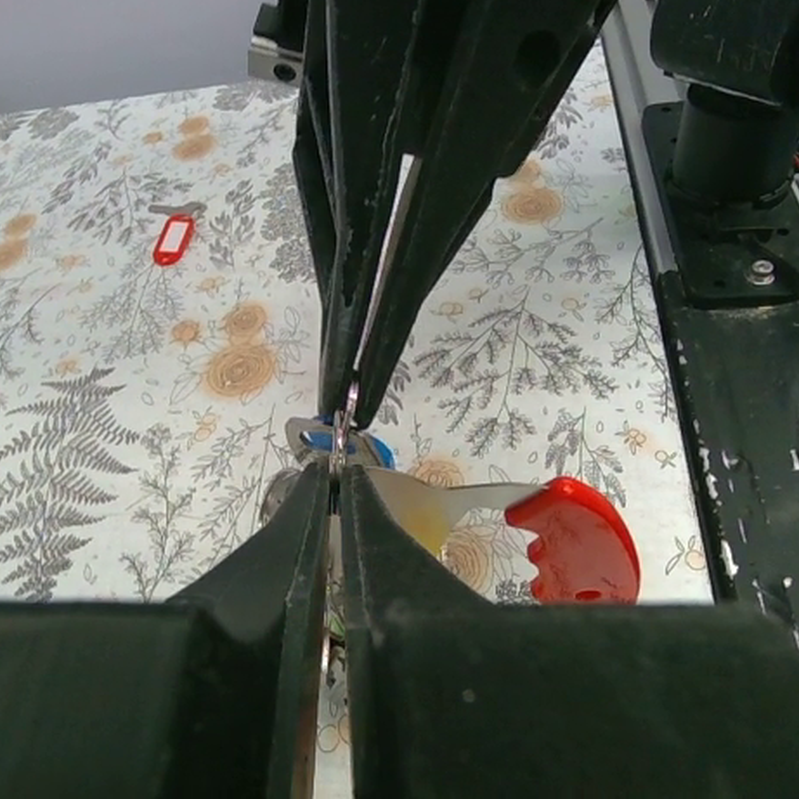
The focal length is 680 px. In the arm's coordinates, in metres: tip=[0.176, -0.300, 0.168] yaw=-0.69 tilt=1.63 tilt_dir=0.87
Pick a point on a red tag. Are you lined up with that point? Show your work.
Red tag: at (177, 234)
Going straight down, the gripper lands at: (414, 708)
Offset right in the image ≈ -0.148 m
Offset up in the image ≈ 0.333 m
Image right, in the arm's axes = (cos(yaw), sin(yaw)) = (cos(-0.69), sin(-0.69)) = (0.771, -0.637)
Image up, in the arm's axes = (-sin(yaw), cos(yaw)) = (0.637, 0.771)
Move = offset right × image right + offset up × image up = -0.148 × (0.771, -0.637) + 0.333 × (0.637, 0.771) = (0.098, 0.351) m
Goal = tip + move = (0.176, -0.300) + (0.098, 0.351) = (0.274, 0.051) m
Distance to move = √(0.098² + 0.351²) = 0.364 m
Lined up (within 0.02 m)? 0.364 ≥ 0.02, so no
